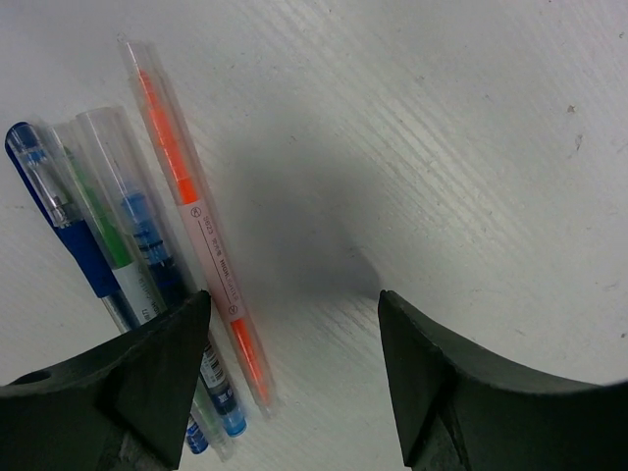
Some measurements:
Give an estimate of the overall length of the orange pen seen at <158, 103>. around 0.156 metres
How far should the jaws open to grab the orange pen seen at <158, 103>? around 0.012 metres
